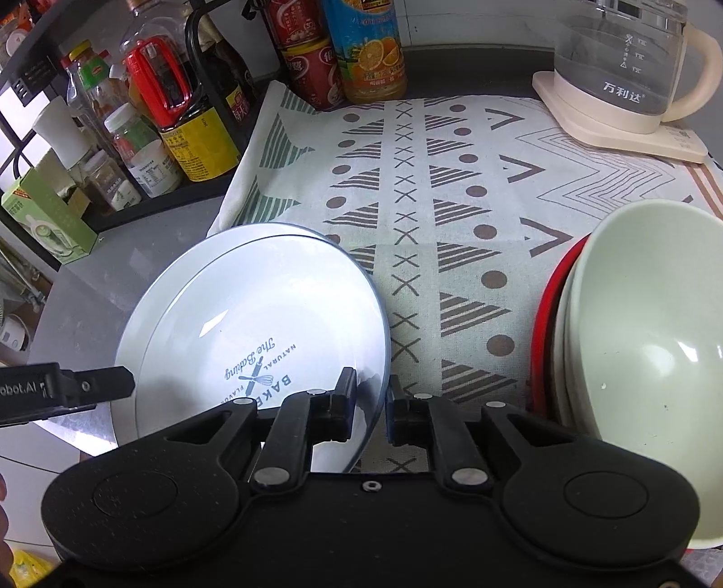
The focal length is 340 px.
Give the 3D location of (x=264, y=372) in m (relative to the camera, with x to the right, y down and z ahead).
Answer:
(-0.061, 0.044, 0.182)

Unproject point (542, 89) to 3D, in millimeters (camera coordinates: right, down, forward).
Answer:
(203, -244, 302)

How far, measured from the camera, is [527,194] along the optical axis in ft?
0.819

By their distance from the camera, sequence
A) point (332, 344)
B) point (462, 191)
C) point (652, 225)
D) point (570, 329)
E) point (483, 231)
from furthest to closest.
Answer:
point (462, 191) → point (483, 231) → point (332, 344) → point (652, 225) → point (570, 329)

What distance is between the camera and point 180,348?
0.643ft

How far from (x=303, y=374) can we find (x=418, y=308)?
0.086 m

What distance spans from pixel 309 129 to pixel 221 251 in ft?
0.724

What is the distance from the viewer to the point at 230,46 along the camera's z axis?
0.285m

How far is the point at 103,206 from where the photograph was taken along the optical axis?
35.5cm

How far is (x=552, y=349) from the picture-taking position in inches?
4.25

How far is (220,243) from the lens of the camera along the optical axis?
7.84 inches

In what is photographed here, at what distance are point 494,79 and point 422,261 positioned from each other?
0.993ft

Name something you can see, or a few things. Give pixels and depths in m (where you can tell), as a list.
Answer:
- patterned cloth [452,203]: 0.258 m
- red bowl [540,334]: 0.116 m
- glass kettle [628,68]

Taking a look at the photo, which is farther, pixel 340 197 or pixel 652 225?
pixel 340 197

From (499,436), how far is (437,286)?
15.7 cm

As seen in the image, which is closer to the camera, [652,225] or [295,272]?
[652,225]

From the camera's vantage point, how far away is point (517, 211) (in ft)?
0.797

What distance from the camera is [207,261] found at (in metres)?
0.201
